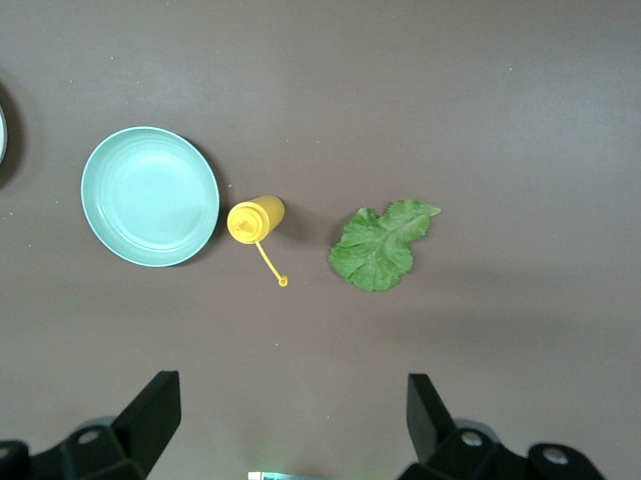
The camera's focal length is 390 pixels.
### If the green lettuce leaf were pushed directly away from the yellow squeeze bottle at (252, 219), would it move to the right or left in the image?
right

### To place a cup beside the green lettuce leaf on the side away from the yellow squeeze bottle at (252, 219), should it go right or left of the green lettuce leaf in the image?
right

